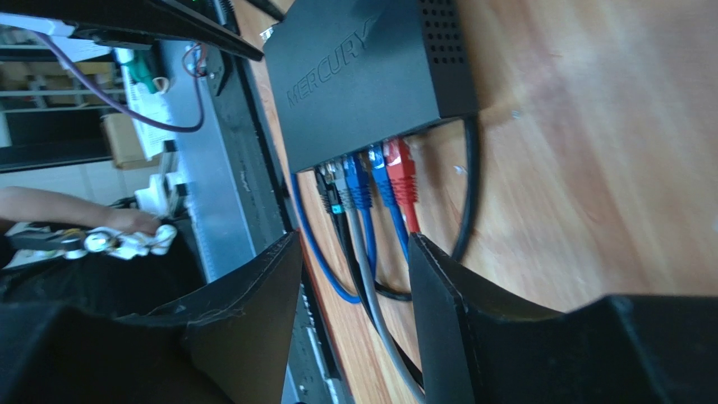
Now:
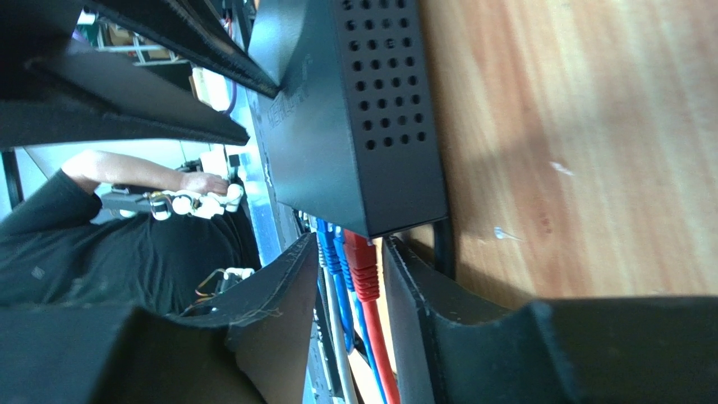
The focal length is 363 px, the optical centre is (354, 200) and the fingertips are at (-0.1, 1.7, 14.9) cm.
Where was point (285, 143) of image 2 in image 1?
[317, 111]
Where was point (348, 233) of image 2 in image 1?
[394, 147]
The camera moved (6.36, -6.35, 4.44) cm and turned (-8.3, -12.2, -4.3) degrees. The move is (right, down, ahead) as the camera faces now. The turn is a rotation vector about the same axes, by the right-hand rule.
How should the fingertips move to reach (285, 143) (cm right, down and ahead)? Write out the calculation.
Match in image 1: (317, 111)
Lens distortion: small
Corrected for the turn = (317, 111) rotated by (8.3, 12.2, 4.3) degrees = (404, 53)
Disparity in x = 404 − 285 = 119 px
Pixels from centre = 404 − 354 = 50 px
Depth = (focal length × move right − pixels from centre × move ahead) ÷ disparity = (363 × 6.36 − 50 × 4.44) ÷ 119 = (2308.68 − 222) ÷ 119 = 2086.68 ÷ 119 = 17.5 cm
Right of the camera = (x − centre x) × depth ÷ focal length = (285 − 354) × 17.5 ÷ 363 = -3.3 cm
Down from the camera = (y − centre y) × depth ÷ focal length = (143 − 200) × 17.5 ÷ 363 = -2.7 cm
From the fingertips = (right, down, depth) − fingertips = (-3.3, -2.7, 17.5) − (-0.1, 1.7, 14.9) = (-3.2, -4.4, 2.6) cm
Between the fingers? no
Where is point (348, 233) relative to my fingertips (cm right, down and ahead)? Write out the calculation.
Match in image 1: (394, 147)
Lens distortion: small
Corrected for the turn = (394, 147) rotated by (8.3, 12.2, 4.3) degrees = (485, 94)
Disparity in y = 94 − 233 = -139 px
Pixels from centre = 94 − 200 = -106 px
Depth = (focal length × move down − pixels from centre × move ahead) ÷ disparity = (363 × (-6.35) − (-106) × 4.44) ÷ (-139) = (-2305.05 − (-470.64)) ÷ (-139) = -1834.41 ÷ (-139) = 13.2 cm
Right of the camera = (x − centre x) × depth ÷ focal length = (348 − 354) × 13.2 ÷ 363 = -0.2 cm
Down from the camera = (y − centre y) × depth ÷ focal length = (233 − 200) × 13.2 ÷ 363 = 1.2 cm
From the fingertips = (right, down, depth) − fingertips = (-0.2, 1.2, 13.2) − (-0.1, 1.7, 14.9) = (-0.1, -0.5, -1.7) cm
Between the fingers? maybe
